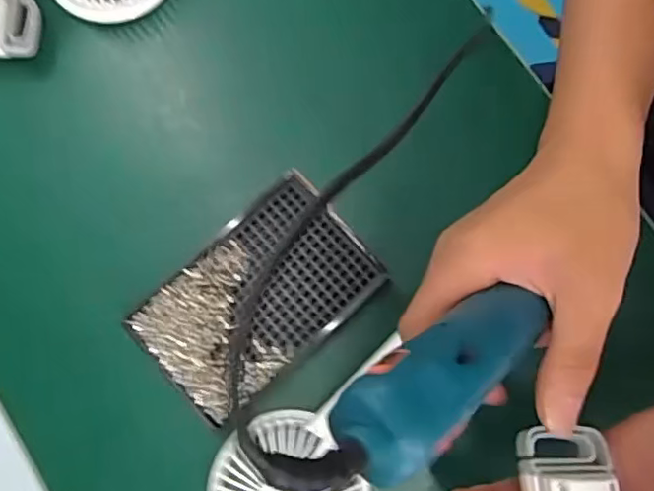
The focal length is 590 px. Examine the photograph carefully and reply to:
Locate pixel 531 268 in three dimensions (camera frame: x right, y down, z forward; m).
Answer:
(0.086, 0.010, 0.251)

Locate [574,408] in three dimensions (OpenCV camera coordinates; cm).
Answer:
(9.9, 6.5, 23.9)

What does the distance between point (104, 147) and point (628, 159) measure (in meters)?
0.42

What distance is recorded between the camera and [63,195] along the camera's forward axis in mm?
506

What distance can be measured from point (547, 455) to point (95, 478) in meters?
0.30

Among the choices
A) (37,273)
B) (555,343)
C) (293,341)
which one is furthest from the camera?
(37,273)

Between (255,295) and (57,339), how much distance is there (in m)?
0.21

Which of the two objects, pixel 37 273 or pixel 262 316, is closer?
pixel 262 316

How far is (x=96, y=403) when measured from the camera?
447 millimetres

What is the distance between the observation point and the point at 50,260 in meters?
0.49

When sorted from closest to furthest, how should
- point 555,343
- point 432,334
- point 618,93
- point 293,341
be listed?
point 432,334
point 555,343
point 618,93
point 293,341

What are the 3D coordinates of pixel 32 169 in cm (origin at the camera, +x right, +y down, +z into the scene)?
(-24.5, -6.3, 49.4)

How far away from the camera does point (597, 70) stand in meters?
0.29

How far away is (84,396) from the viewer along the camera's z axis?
44.7cm

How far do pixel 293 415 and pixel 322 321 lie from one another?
2.24 inches

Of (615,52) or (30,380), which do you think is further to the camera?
(30,380)

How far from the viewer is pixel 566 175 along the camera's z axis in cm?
26.1

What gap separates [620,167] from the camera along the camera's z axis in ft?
0.86

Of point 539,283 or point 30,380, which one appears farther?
point 30,380

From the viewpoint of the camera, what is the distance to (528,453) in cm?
23.8

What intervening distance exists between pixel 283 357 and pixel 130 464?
0.16m

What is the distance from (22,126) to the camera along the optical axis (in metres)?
0.48

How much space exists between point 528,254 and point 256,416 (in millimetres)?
186
